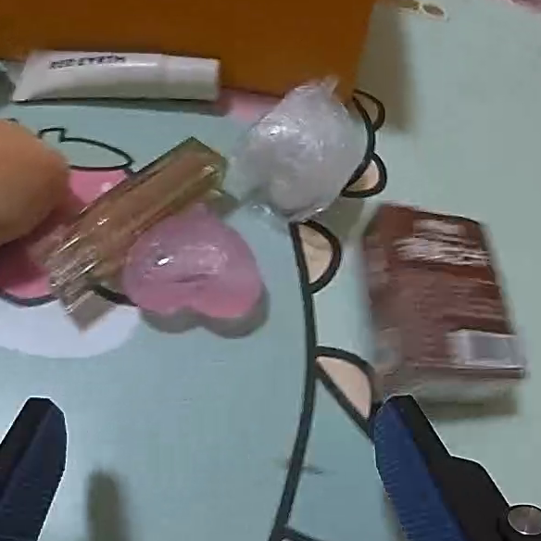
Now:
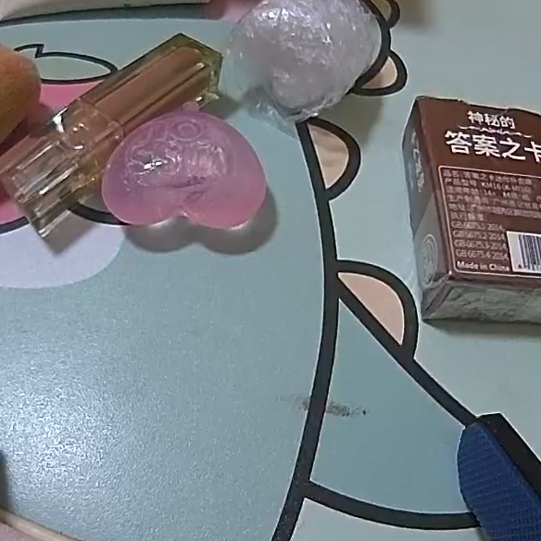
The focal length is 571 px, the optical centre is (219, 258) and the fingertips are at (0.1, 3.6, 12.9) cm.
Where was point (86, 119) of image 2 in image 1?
[110, 215]
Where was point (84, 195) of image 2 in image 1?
[106, 279]
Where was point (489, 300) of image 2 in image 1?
[437, 385]
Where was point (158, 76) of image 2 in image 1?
[173, 179]
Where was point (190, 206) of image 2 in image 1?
[196, 296]
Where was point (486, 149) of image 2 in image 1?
[435, 255]
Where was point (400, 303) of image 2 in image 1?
[368, 383]
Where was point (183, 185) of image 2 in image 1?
[191, 279]
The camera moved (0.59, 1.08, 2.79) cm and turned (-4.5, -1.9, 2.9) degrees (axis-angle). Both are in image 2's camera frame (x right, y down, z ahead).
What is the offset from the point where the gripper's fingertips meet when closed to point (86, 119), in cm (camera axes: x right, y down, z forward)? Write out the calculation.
In image 1: (110, 215)
Lens distortion: too large to triangulate
Depth by eye ≈ 14.0 cm
Right of the camera ≈ -3.4 cm
Down from the camera ≈ -3.5 cm
Offset = (right, down, depth) - fingertips = (-3.4, -3.5, 14.0) - (0.1, 3.6, 12.9) = (-3.5, -7.1, 1.1) cm
Would the fingertips close on that exact spot? no
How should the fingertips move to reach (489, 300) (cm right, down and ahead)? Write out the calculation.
In image 1: (437, 385)
Lens distortion: too large to triangulate
Depth by eye ≈ 11.8 cm
Right of the camera ≈ 6.1 cm
Down from the camera ≈ 1.0 cm
Offset = (right, down, depth) - fingertips = (6.1, 1.0, 11.8) - (0.1, 3.6, 12.9) = (6.0, -2.6, -1.1) cm
Would the fingertips close on that exact spot? no
